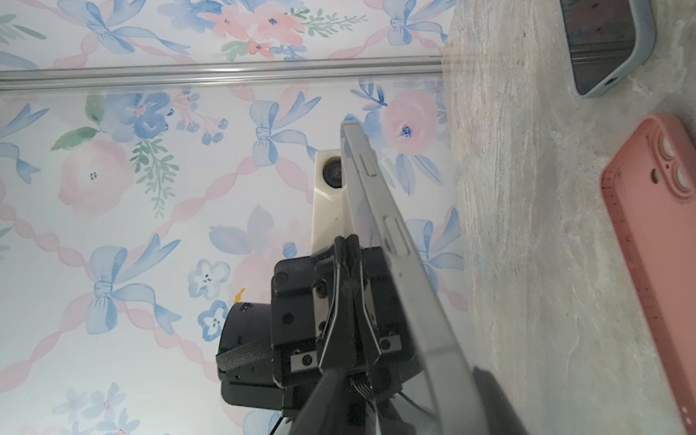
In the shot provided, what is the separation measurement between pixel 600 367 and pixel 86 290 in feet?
2.733

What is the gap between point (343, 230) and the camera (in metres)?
0.291

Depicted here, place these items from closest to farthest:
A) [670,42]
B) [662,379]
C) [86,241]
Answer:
[670,42] → [662,379] → [86,241]

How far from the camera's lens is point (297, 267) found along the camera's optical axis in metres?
0.260

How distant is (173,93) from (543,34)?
802 millimetres

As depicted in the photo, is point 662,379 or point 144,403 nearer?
point 662,379

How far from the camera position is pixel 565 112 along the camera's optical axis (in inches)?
11.58

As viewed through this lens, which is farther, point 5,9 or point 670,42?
point 5,9

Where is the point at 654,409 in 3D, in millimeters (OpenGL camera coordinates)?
(179, -104, -223)

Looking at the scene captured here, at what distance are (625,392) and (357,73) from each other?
2.468 ft

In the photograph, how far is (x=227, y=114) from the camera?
2.901 ft

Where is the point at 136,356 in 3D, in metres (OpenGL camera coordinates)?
(-0.352, -0.215, -0.783)

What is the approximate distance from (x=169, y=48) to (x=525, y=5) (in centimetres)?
72.6

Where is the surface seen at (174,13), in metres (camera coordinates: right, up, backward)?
(-0.305, 0.346, -0.735)

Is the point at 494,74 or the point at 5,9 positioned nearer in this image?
the point at 494,74

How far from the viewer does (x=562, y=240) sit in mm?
319

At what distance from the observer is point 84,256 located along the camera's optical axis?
83.0cm

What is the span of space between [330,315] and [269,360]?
124 millimetres

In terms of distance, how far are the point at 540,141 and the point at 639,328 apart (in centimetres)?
17.7

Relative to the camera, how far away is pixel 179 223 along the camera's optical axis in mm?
834

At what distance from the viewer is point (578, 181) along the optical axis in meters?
0.284

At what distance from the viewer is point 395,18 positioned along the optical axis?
724mm

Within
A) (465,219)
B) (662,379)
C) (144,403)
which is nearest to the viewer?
(662,379)
